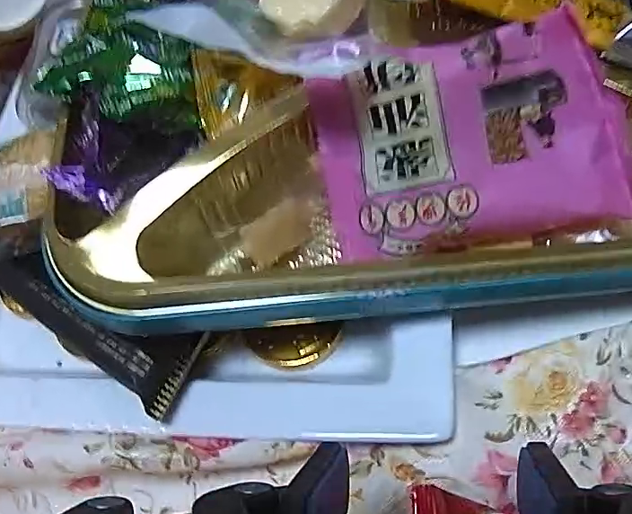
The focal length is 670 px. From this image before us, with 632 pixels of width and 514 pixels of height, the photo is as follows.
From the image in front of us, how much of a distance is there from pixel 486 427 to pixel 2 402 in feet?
0.64

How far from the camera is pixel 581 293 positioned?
0.22 m

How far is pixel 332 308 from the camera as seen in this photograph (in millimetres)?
221

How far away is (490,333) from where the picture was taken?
0.767 ft

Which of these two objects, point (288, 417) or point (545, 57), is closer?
point (545, 57)

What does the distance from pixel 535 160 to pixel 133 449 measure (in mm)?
173

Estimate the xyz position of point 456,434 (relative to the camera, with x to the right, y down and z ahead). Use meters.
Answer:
(0.048, 0.062, 0.226)

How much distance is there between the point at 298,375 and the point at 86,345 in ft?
0.28

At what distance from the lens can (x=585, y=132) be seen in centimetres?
21.3

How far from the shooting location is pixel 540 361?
0.723ft

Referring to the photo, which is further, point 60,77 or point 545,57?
point 60,77

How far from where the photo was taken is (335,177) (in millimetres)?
231

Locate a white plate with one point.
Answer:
(216, 391)

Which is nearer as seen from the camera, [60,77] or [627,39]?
[627,39]

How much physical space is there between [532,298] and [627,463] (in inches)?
2.69

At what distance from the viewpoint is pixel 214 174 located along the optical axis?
0.22 m

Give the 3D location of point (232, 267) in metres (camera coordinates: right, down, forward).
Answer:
(-0.028, 0.003, 0.222)

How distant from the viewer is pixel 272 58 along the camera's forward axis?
22.0 cm
